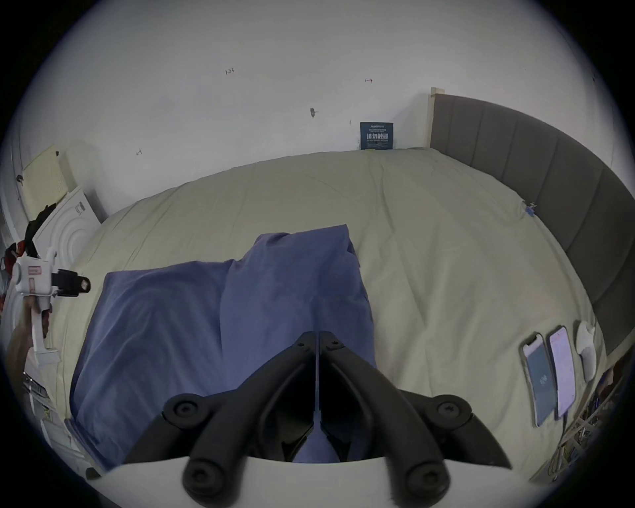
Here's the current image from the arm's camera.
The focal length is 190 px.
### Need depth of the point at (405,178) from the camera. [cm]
46.3 cm

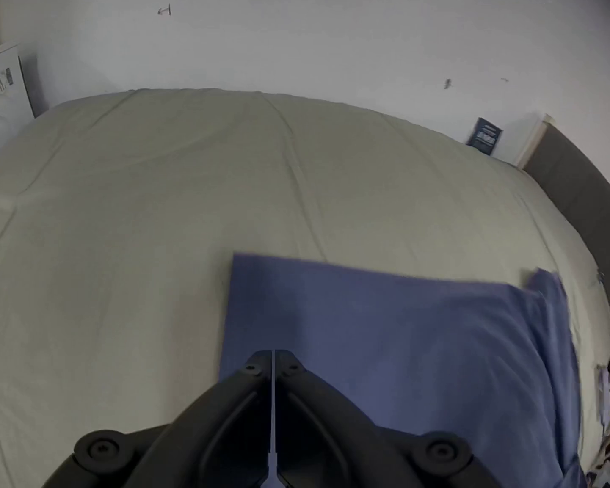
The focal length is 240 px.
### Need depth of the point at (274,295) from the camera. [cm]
20.6 cm

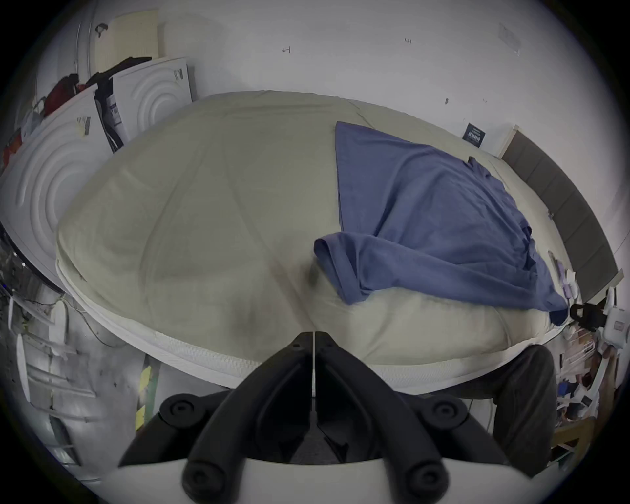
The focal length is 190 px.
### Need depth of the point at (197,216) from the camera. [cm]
19.8 cm

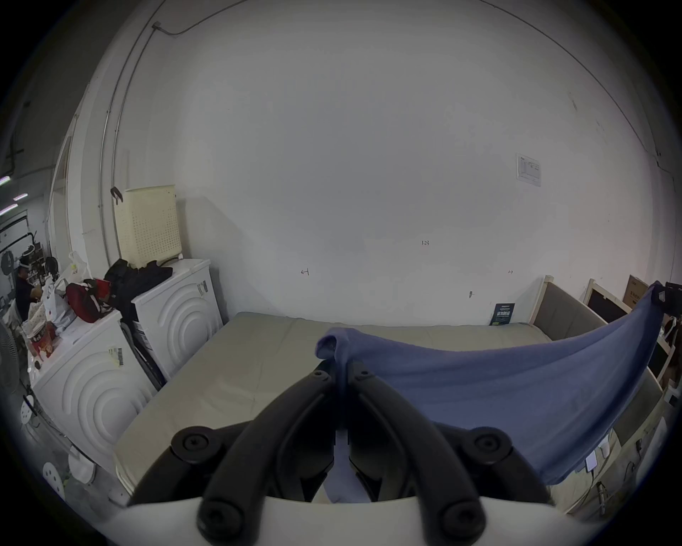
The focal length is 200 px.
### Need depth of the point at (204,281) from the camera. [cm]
101.9 cm

